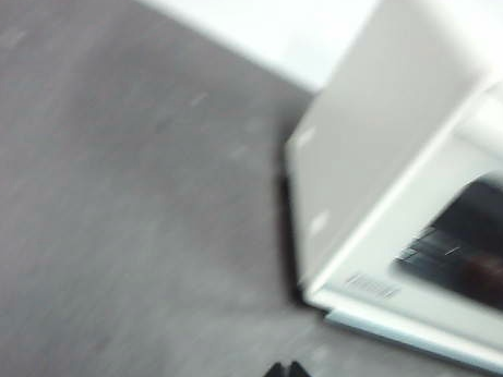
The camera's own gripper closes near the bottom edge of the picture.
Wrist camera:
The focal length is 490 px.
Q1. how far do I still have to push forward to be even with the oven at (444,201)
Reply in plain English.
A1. Along the tool axis, the oven at (444,201) sits beyond the tool tip by 0.185 meters.

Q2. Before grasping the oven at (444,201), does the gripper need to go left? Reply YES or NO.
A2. NO

